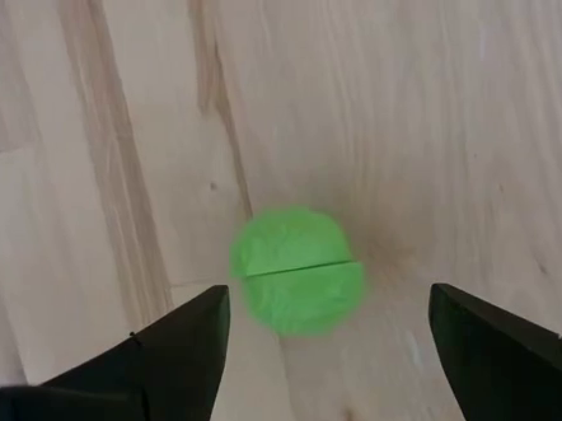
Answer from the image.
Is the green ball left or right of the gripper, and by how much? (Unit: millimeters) 6 millimeters to the left
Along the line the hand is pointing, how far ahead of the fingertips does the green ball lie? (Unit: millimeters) 35 millimeters
